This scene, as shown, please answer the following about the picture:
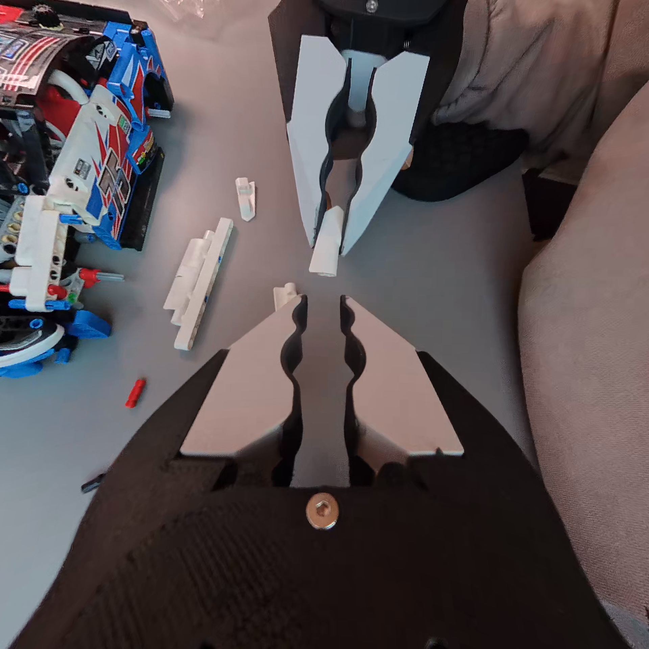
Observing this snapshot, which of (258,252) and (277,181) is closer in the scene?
(258,252)

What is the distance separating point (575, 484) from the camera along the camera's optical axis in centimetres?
14.6

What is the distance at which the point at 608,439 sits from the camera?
144 millimetres

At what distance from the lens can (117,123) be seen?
18.4 cm

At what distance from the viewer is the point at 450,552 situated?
0.148 feet

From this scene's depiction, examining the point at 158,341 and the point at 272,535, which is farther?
the point at 158,341

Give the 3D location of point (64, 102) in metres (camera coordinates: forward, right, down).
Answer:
(0.166, -0.158, -0.135)

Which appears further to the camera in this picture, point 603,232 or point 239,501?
point 603,232

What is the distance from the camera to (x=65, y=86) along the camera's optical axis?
0.16 m

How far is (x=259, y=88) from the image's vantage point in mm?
276

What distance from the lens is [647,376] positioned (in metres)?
0.14

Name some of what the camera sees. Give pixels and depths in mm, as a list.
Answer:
- grey table (421, 298): 207 mm

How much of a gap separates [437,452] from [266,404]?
0.148ft

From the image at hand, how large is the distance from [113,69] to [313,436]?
27.9cm

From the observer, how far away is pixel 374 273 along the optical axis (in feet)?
0.69

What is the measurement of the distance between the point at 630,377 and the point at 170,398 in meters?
0.21

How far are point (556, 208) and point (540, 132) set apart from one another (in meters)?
0.08

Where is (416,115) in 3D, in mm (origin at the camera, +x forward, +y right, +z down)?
(137, 46, -105)
